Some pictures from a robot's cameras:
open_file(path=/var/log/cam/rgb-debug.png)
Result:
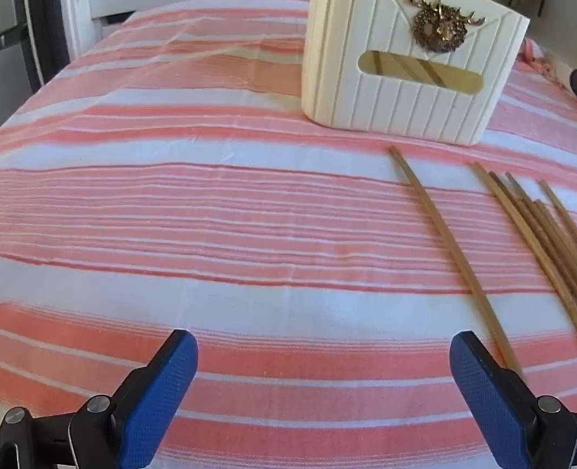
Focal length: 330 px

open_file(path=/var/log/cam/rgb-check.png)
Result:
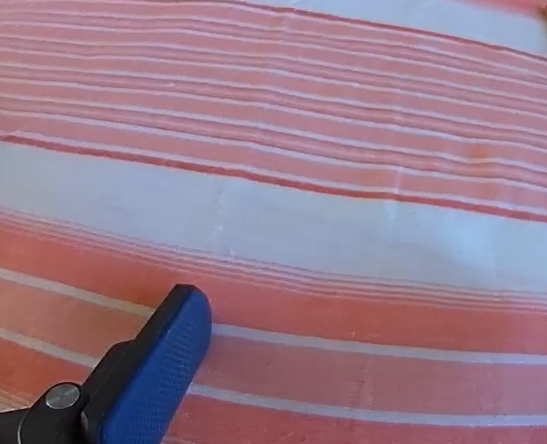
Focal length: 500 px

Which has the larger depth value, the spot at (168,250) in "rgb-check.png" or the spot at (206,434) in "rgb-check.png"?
the spot at (168,250) in "rgb-check.png"
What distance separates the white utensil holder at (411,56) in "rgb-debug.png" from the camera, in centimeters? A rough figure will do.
19cm
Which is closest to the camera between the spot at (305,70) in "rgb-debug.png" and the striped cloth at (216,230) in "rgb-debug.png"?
the striped cloth at (216,230) in "rgb-debug.png"
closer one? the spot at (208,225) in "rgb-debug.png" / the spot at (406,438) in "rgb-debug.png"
the spot at (406,438) in "rgb-debug.png"
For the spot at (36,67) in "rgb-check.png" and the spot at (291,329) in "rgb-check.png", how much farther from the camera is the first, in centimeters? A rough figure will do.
5cm
